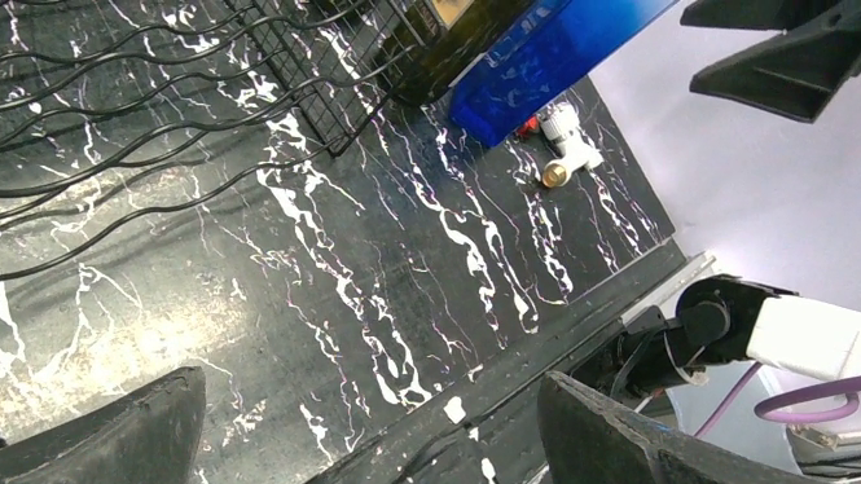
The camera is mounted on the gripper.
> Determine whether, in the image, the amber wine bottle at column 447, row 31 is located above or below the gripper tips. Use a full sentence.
In the image, the amber wine bottle at column 447, row 31 is above the gripper tips.
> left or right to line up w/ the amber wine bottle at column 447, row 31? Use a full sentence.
To reach the amber wine bottle at column 447, row 31, the hand has to go right.
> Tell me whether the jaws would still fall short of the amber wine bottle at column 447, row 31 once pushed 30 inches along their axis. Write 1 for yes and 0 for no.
0
